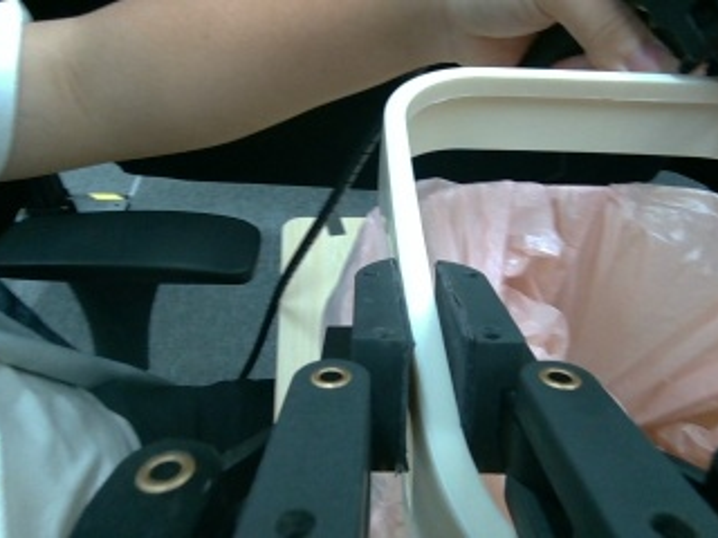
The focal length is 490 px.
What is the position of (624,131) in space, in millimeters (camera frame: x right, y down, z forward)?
(108, -56, 194)

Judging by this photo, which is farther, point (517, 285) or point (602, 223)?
point (602, 223)

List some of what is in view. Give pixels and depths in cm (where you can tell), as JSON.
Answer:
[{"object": "office chair armrest", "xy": [124, 247], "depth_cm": 49.0}, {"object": "ring", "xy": [526, 106]}, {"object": "bag", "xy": [663, 301], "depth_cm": 21.2}]

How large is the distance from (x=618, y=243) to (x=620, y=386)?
2.90 inches

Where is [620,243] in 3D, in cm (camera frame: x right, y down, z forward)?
(11.8, -1.2, 21.5)

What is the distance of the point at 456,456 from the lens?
0.08 meters

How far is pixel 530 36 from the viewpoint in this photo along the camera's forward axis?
0.23 m

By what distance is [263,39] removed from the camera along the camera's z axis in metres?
0.28

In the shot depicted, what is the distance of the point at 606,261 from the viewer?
0.22 metres

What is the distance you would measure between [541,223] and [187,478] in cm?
17.3

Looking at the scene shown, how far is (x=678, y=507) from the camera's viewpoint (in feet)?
0.15

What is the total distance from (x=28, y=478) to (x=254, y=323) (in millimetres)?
946

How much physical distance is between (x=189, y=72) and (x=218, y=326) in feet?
3.39

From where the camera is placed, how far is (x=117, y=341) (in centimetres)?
56.4

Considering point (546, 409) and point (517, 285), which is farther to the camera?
point (517, 285)

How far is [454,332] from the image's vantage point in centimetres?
8.3

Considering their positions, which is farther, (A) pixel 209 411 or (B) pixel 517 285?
(A) pixel 209 411

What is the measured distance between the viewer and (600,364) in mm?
236
